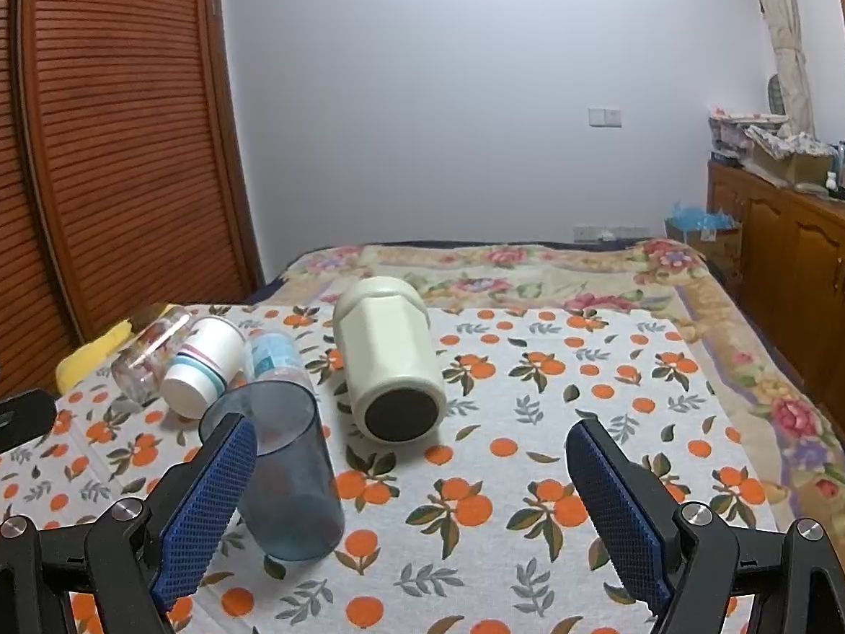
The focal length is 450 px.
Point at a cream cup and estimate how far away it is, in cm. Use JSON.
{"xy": [386, 368], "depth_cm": 30.1}
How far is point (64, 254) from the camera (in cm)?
72.6
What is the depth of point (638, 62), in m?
1.749
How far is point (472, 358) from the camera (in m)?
0.425
